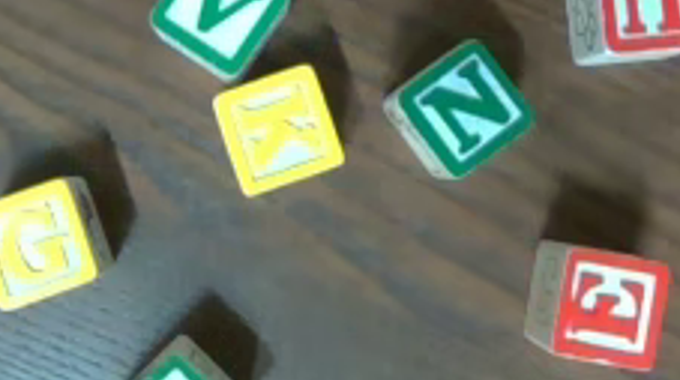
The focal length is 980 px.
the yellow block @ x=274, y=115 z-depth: 27.3cm
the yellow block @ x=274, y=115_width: 3.0cm
